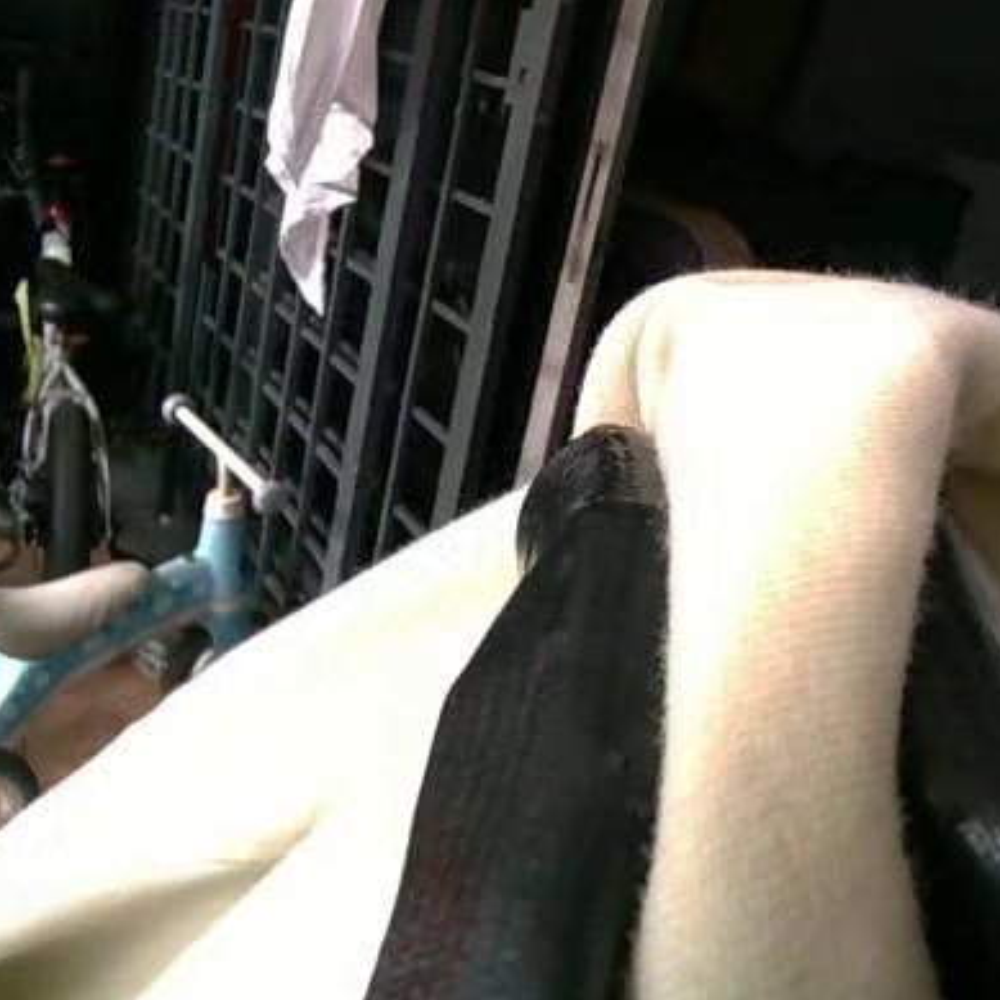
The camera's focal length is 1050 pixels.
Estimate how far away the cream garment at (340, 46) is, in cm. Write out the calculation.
True span ≈ 9.6 cm
Edge pixels: (283, 40), (374, 51)
Span in pixels = √((374 − 283)² + (51 − 40)²) = 92 px
Depth = focal length × true span / span in pixels = 1050 × 9.6 / 92 = 109.6 cm
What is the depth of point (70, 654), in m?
1.27
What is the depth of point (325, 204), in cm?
134.3
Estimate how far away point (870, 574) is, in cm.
5.9
